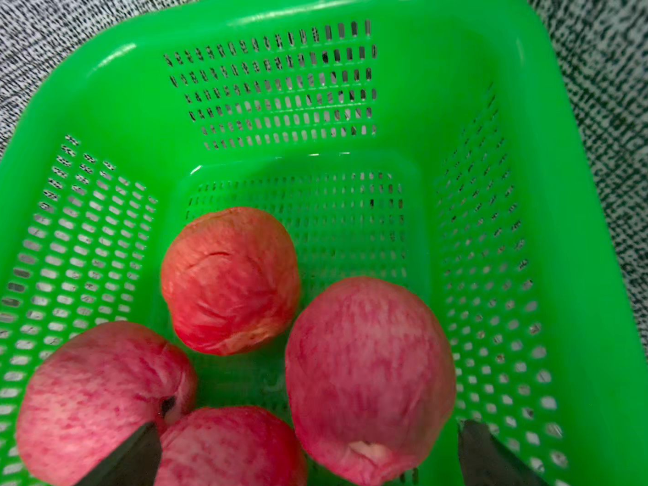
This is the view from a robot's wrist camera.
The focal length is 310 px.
Getting the fingertips onto the apple at pixel column 367, row 377 requires moving 2.0 cm to the right, 0.2 cm up and 2.3 cm forward.
The forward offset of the green basket at pixel column 262, row 85 from the gripper's fingertips along the gripper's axis is 16.4 cm.
The sideways and vertical offset from the gripper's axis to the green basket at pixel column 262, row 85 is 3.3 cm to the left and 9.7 cm up.
